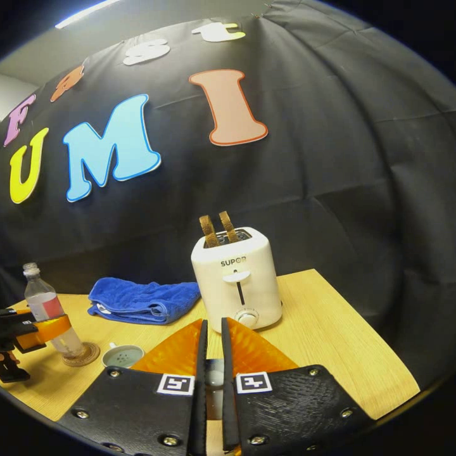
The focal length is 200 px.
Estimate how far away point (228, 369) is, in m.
0.069
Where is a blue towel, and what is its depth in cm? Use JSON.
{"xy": [127, 301], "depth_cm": 45.1}
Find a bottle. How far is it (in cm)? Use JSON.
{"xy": [51, 309], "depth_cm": 21.7}
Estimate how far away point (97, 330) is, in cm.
35.1
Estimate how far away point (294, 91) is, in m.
0.412
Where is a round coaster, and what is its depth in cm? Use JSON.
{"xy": [88, 356], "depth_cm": 23.8}
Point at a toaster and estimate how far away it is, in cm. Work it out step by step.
Pixel: (234, 268)
Endpoints: (199, 288), (275, 272)
Span in the image = √((275 - 199)² + (288 - 272)²) = 78 px
Physical span ≈ 11.4 cm
Distance from the camera = focal length · physical span / span in the image = 200 · 11.4 / 78 = 29.2 cm
